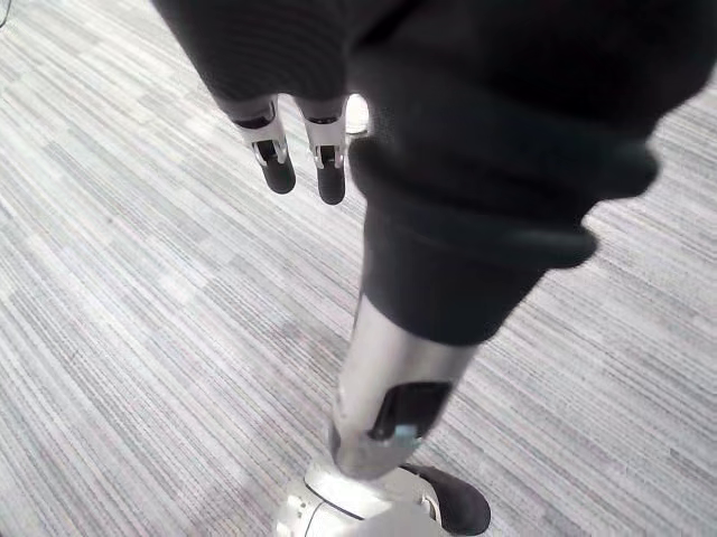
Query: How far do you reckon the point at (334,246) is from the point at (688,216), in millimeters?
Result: Best guess: 658 mm.
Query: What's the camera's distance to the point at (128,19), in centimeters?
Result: The camera is 96.4 cm from the point at (128,19).
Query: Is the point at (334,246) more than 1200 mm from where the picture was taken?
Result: nope
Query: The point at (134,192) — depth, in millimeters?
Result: That's 717 mm.
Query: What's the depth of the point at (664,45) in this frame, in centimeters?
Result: Estimated at 5.8 cm.
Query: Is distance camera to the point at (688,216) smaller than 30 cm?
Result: nope
